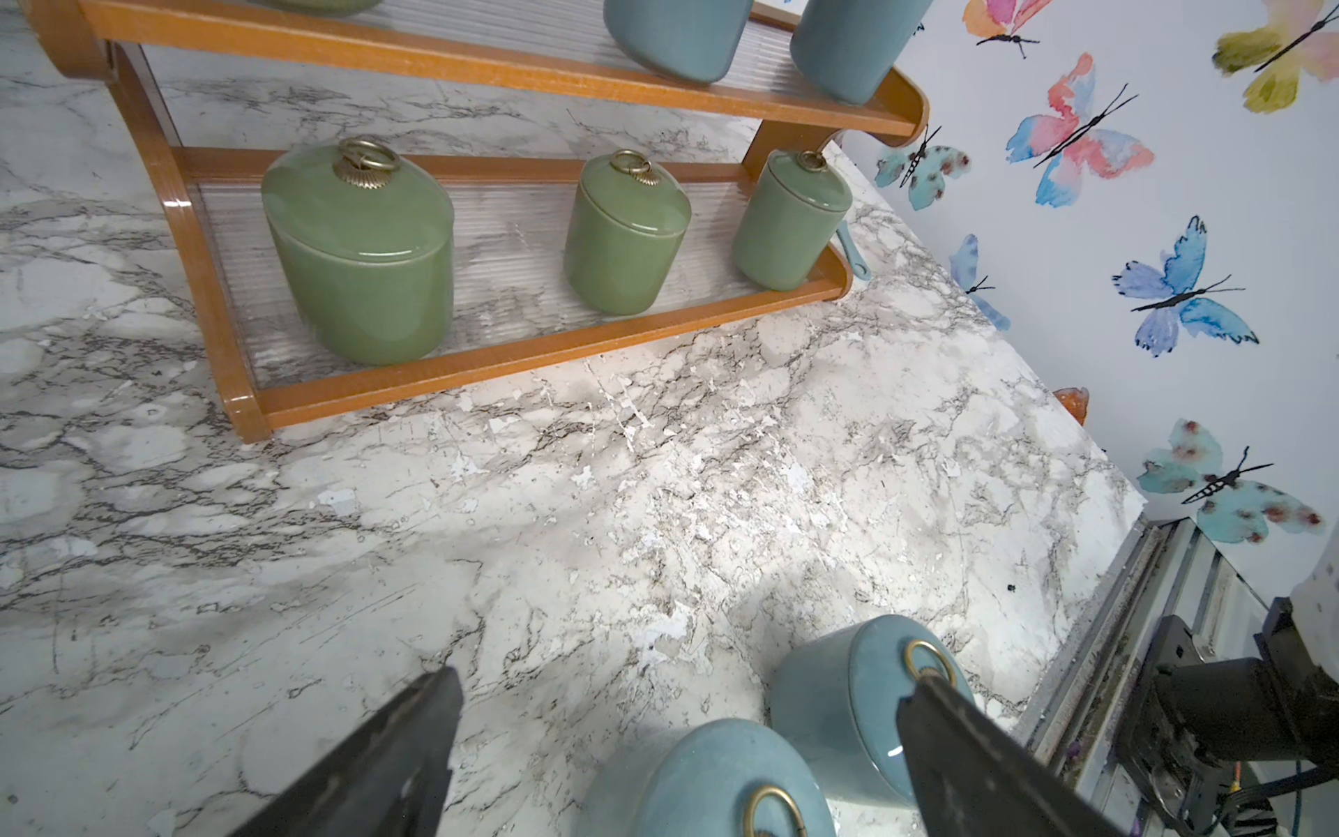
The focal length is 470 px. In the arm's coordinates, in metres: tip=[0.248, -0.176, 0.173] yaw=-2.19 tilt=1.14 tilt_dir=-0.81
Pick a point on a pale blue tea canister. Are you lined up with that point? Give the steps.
Pale blue tea canister: pixel (718, 780)
Spot straight below the gripper: (545, 749)
Error right in the image ~ 0.043 m
Error up in the image ~ -0.012 m
Image right, in the arm's axes = (cos(yaw), sin(yaw)) = (cos(-2.19), sin(-2.19)) = (-0.580, -0.814)
Image up, in the arm's axes = (-sin(yaw), cos(yaw)) = (0.814, -0.580)
Move = error right * image right + error up * image up = 0.043 * (-0.580, -0.814) + (-0.012) * (0.814, -0.580) = (-0.035, -0.028) m
Target = tip + move = (0.248, -0.176) + (-0.035, -0.028) = (0.213, -0.204) m
Distance to move = sqrt((-0.035)**2 + (-0.028)**2) = 0.045 m
Lined up (within 0.02 m)? 0.045 >= 0.02, so no
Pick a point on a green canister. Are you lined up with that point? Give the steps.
Green canister: pixel (360, 213)
Spot straight below the gripper: (545, 749)
Error right in the image ~ -0.123 m
Error up in the image ~ 0.171 m
Image right, in the arm's axes = (cos(yaw), sin(yaw)) = (cos(-2.19), sin(-2.19)) = (-0.580, -0.814)
Image up, in the arm's axes = (-sin(yaw), cos(yaw)) = (0.814, -0.580)
Move = error right * image right + error up * image up = -0.123 * (-0.580, -0.814) + 0.171 * (0.814, -0.580) = (0.211, 0.001) m
Target = tip + move = (0.248, -0.176) + (0.211, 0.001) = (0.459, -0.175) m
Distance to move = sqrt(0.211**2 + 0.001**2) = 0.211 m
Lined up (within 0.02 m)? 0.211 >= 0.02, so no
